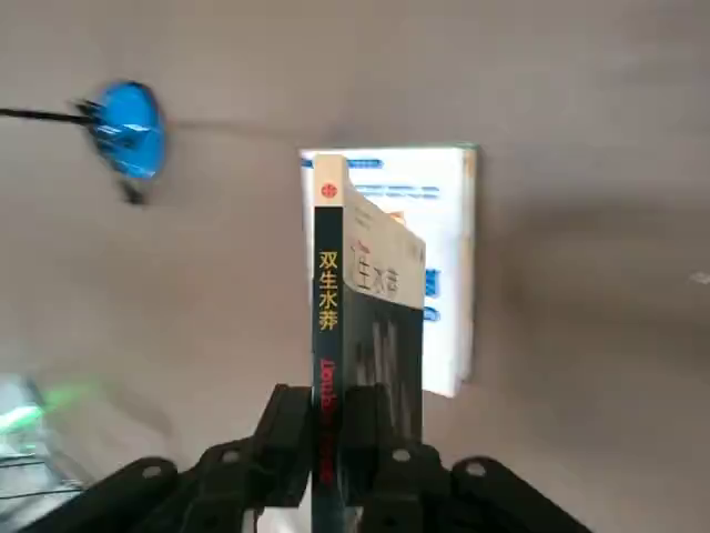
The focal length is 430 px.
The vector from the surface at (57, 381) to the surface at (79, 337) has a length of 0.222 m.
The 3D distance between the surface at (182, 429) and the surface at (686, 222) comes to 0.822 m.
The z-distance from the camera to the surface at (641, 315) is 0.368 m.
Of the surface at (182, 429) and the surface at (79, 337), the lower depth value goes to the surface at (182, 429).
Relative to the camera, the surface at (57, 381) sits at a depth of 1.044 m.
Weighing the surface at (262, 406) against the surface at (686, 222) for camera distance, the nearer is the surface at (686, 222).
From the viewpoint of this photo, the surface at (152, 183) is 0.662 m away.
